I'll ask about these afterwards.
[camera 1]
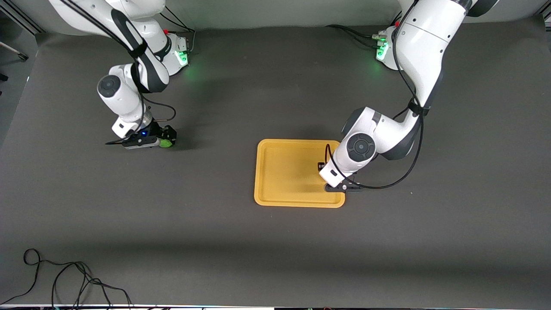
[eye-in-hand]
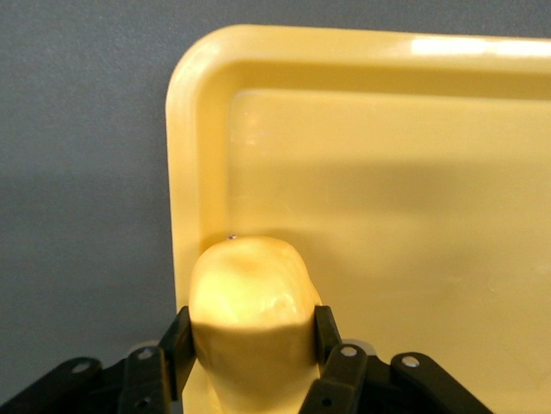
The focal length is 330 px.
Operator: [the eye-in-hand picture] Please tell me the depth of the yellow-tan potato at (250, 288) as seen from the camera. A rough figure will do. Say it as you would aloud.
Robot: Five inches.
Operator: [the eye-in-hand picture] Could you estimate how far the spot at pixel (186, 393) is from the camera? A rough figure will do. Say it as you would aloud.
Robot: Eight inches.
